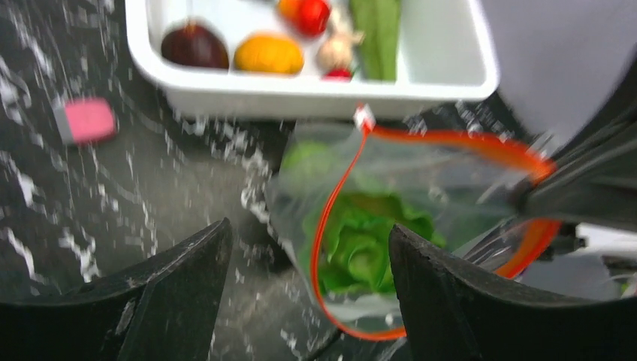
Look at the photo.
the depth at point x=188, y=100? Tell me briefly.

343 mm from the camera.

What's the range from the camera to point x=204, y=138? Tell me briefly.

Roughly 415 mm.

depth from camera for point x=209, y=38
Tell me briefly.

Roughly 370 mm.

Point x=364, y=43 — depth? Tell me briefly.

Somewhere near 484 mm.

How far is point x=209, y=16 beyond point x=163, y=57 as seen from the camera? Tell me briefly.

Point x=209, y=16 sits 85 mm further back.

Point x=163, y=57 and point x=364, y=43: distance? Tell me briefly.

Close to 283 mm.

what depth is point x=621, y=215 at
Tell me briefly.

It's about 168 mm away.

